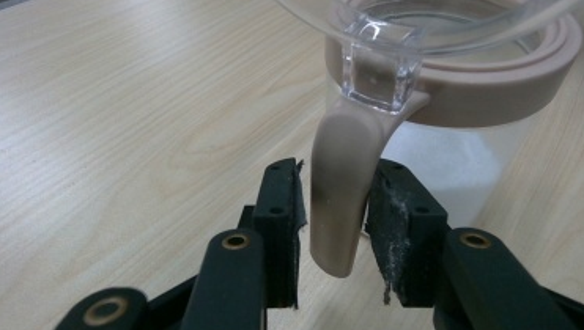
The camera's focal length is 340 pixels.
Length of the straight line joining the surface at [580, 209] and the surface at [581, 60], in inches? A rough figure will do.
Answer:
The distance is about 6 in.
I wonder if the surface at [367, 170] is further away from the camera than the surface at [547, 264]. Answer yes or no.
Answer:
no
If I'm looking through this camera, how far away is the surface at [581, 60], in inches? A rough figure will do.
Answer:
About 10 in.
depth of the surface at [112, 236]
In inches, please. A rough figure will do.
Answer:
About 7 in.
Tell me how far into the scene the surface at [580, 209] sits, measured from the camera. In inches, please. A rough figure will do.
Answer:
It's about 6 in away.
Which is nearest the camera out of the surface at [77, 139] and the surface at [469, 121]?
Answer:
The surface at [469, 121] sits closer.
